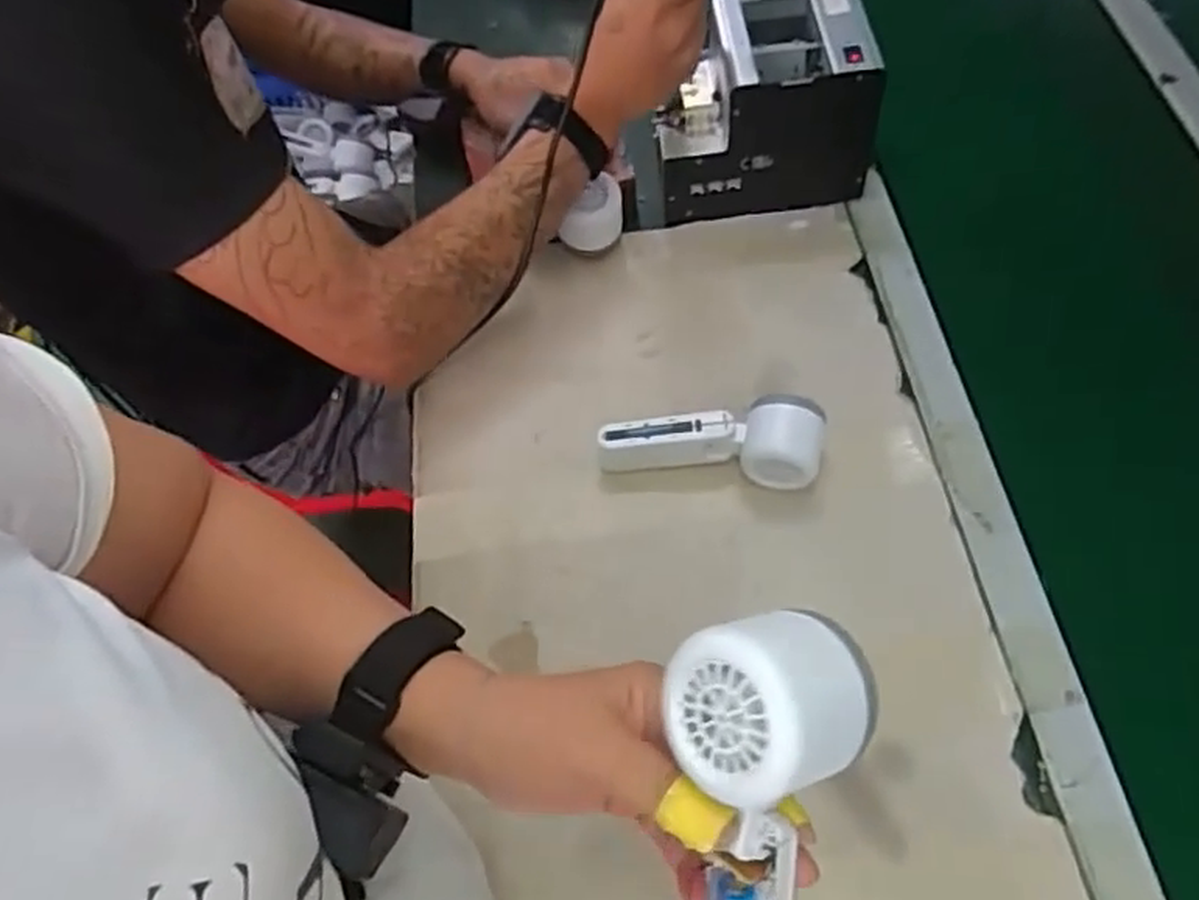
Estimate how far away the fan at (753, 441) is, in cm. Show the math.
Endpoints: (599, 428), (823, 453)
Actual span: about 17.2 cm
Span in the image = sqrt((823 - 599)^2 + (453 - 428)^2) = 225 px
Focal length: about 880 px
Depth = focal length * actual span / span in the image = 880 * 17.2 / 225 = 67.3 cm
